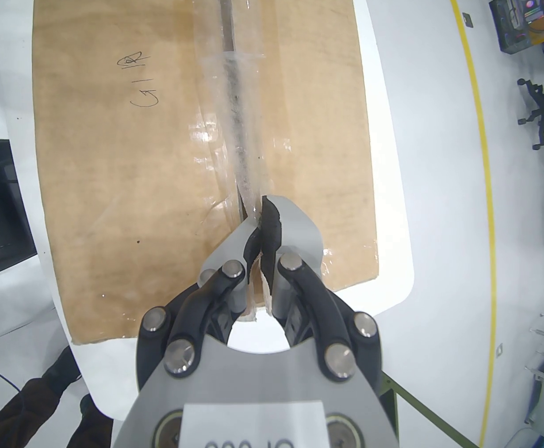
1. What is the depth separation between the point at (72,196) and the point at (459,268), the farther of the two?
1460 mm
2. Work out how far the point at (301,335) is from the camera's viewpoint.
77 mm
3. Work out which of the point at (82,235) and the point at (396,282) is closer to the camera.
the point at (82,235)
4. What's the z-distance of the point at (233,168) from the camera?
135 mm
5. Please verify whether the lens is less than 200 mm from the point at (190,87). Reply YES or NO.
YES
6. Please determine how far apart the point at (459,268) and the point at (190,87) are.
2101 mm
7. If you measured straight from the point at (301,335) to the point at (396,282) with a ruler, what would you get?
444 mm
